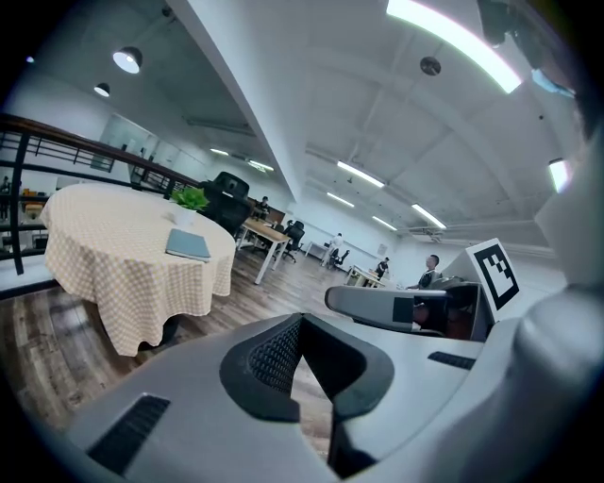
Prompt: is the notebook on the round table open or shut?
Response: The notebook is shut.

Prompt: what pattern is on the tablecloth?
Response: It has a beige and white checked pattern.

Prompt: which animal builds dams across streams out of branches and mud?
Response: Beavers build dams from branches and mud.

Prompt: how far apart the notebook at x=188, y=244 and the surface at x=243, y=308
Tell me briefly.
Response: As the crow flies, the notebook at x=188, y=244 to the surface at x=243, y=308 is 116 cm.

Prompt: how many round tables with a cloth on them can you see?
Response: Just one

